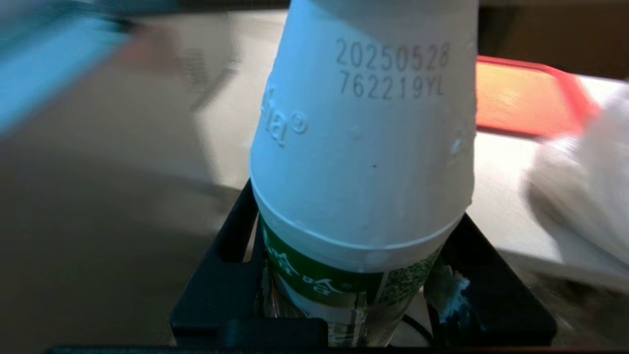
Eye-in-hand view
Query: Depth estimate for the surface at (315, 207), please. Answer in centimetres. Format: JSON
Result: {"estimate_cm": 6.6}
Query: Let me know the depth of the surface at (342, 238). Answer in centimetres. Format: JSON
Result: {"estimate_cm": 6.7}
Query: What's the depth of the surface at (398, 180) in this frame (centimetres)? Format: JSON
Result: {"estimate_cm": 6.2}
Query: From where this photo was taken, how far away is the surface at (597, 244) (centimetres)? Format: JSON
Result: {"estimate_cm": 48.3}
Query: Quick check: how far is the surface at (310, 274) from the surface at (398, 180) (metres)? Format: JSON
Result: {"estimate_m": 0.033}
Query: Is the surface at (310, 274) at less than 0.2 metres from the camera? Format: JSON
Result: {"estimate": true}
